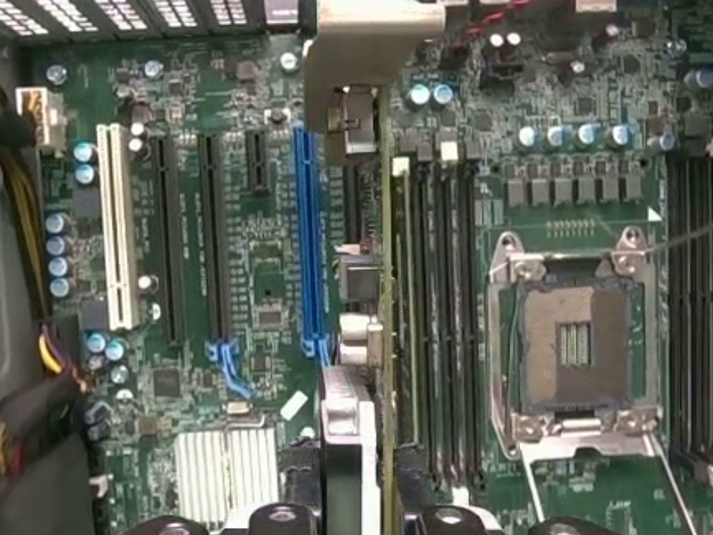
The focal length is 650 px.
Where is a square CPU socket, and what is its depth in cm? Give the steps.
Position in the image: (575, 326)
Edges: (576, 280), (581, 409)
Span in pixels = sqrt((581 - 576)**2 + (409 - 280)**2) = 129 px
Actual span ~ 5.8 cm
Depth = focal length * actual span / span in pixels = 650 * 5.8 / 129 = 29.2 cm
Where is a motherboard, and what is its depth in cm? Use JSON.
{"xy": [565, 144], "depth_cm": 28.5}
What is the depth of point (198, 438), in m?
0.288
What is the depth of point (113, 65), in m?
0.280
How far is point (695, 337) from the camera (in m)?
0.289
